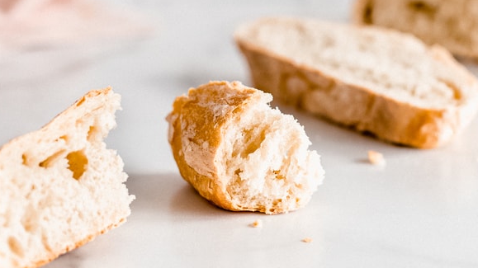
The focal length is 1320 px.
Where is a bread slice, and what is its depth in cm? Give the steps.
Position in the image: (362, 78)
Opposite edges: (234, 38), (476, 110)
Size in the image = √((476 − 234)² + (110 − 38)²) = 252 px
True size ≈ 14.5 cm
Distance = focal length × true size ÷ size in the image = 1320 × 14.5 ÷ 252 = 76.0 cm
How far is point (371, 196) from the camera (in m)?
0.66
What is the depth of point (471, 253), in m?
0.60
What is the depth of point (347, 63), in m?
0.77
